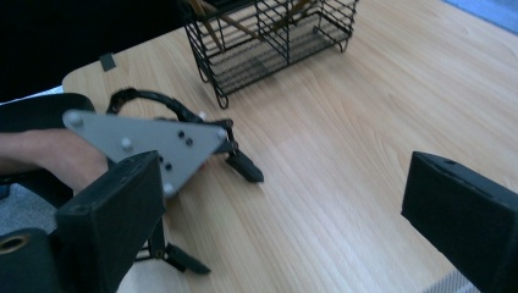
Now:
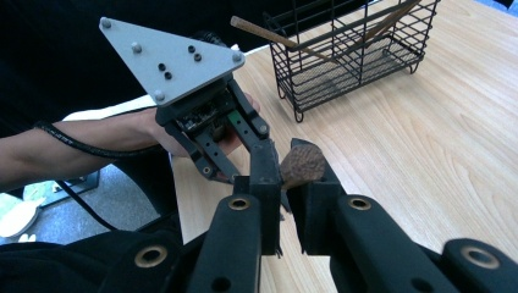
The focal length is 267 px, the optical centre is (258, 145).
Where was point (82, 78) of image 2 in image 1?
out of view
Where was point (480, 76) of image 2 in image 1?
[405, 54]
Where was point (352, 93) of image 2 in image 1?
[281, 74]
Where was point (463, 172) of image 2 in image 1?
[393, 154]
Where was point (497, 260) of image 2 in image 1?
on the gripper
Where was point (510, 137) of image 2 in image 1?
[432, 115]
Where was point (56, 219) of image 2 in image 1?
out of view
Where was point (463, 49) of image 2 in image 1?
[389, 27]
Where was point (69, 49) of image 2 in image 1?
out of view
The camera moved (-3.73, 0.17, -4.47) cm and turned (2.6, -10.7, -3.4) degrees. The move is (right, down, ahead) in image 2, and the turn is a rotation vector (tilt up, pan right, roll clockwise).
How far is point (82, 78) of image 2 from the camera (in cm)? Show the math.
Same point in image 1: out of view, so can't triangulate
Estimated depth ≈ 118.3 cm
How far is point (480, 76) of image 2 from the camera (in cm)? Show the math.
Same point in image 1: (405, 54)
Lens distortion: small
Without the rotation = (405, 54) rotated by (-2.6, 10.7, 3.4) degrees = (481, 67)
Disparity in y = 67 − 76 = -9 px, too small to triangulate
Estimated depth ≈ 37.1 cm
